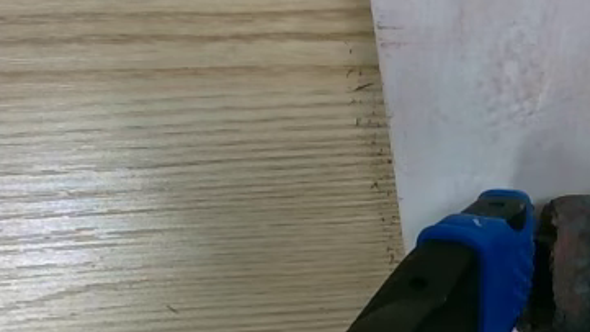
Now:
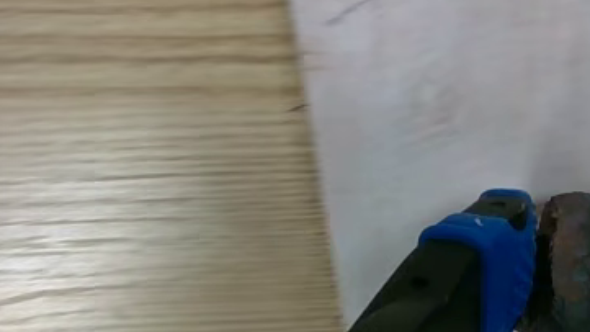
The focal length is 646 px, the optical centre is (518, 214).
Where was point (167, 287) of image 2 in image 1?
[221, 278]
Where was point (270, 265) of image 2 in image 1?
[329, 253]
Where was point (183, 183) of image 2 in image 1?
[239, 169]
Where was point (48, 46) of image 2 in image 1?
[97, 25]
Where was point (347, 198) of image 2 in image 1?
[421, 182]
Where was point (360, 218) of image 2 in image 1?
[434, 203]
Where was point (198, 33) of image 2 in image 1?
[258, 9]
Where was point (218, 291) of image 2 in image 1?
[273, 282]
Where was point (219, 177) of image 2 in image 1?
[277, 162]
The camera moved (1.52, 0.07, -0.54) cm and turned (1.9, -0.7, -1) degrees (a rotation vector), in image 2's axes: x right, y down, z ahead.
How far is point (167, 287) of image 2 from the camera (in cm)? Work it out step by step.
In image 1: (221, 278)
Lens distortion: small
With the camera's turn undone = (221, 278) rotated by (-1.9, 0.7, 1) degrees = (228, 294)
Disparity in x = 228 - 167 = 61 px
Pixels from centre = 228 - 518 = -290 px
Depth = (focal length * move right - pixels from centre * move ahead) / disparity = (646 * 1.52 - (-290) * (-0.54)) / 61 = (981.92 - 156.6) / 61 = 825.32 / 61 = 13.5 cm
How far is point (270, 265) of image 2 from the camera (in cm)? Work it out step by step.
In image 1: (329, 253)
Lens distortion: small
With the camera's turn undone = (329, 253) rotated by (-1.9, 0.7, 1) degrees = (336, 271)
Disparity in x = 336 - 270 = 66 px
Pixels from centre = 336 - 518 = -182 px
Depth = (focal length * move right - pixels from centre * move ahead) / disparity = (646 * 1.52 - (-182) * (-0.54)) / 66 = (981.92 - 98.28) / 66 = 883.64 / 66 = 13.4 cm
